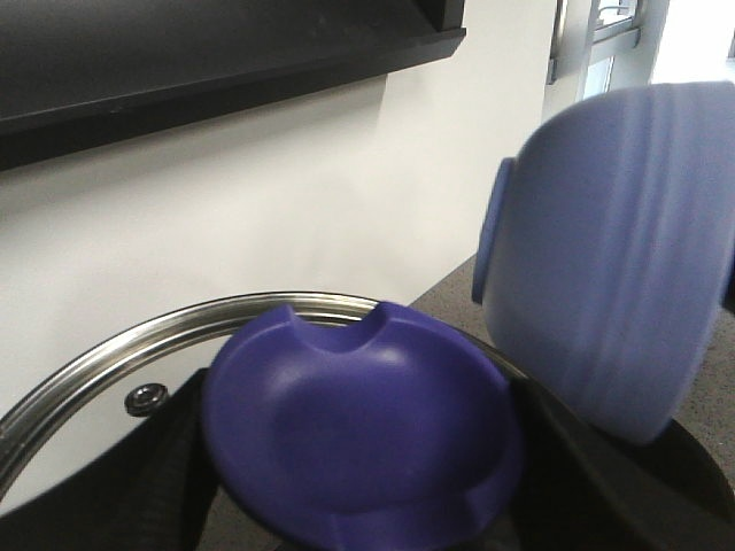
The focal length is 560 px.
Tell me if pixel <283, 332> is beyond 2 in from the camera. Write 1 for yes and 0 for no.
1
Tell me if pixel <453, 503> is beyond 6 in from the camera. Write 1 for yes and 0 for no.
0
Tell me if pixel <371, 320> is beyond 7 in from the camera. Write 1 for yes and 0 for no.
0
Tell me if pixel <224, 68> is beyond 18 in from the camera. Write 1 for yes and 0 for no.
0
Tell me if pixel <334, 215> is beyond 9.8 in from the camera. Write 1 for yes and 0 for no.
1
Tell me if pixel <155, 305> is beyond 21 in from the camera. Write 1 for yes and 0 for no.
0
